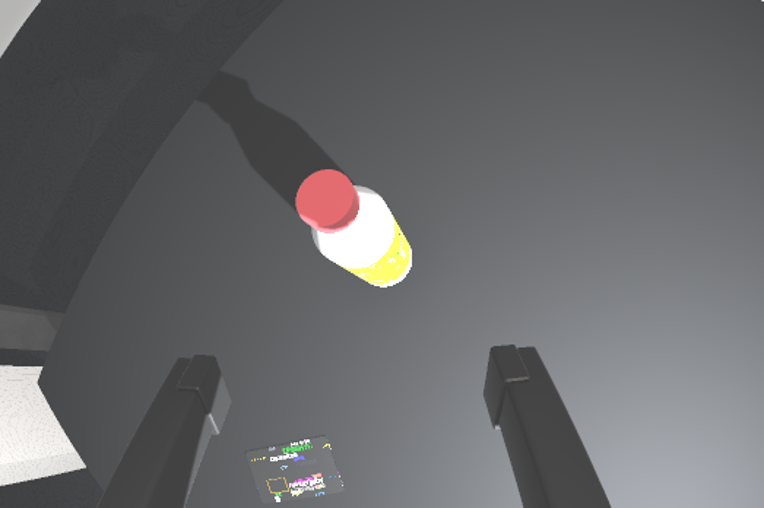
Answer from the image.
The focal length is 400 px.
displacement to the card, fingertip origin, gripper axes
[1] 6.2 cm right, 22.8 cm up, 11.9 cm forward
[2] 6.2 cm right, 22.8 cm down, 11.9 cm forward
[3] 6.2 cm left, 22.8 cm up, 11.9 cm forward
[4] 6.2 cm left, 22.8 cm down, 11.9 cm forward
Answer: 4
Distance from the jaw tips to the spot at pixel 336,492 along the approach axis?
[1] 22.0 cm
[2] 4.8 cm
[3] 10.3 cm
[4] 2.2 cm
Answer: 3
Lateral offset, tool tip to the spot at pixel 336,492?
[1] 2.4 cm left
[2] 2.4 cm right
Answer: 1
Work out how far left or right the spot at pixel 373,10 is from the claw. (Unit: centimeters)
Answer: 0.6 cm right
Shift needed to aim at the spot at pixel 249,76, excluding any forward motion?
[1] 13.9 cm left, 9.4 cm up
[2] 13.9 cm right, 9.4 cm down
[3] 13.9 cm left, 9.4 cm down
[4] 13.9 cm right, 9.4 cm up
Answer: 1
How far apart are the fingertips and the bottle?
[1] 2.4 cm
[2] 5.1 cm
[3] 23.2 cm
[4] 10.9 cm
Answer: 4
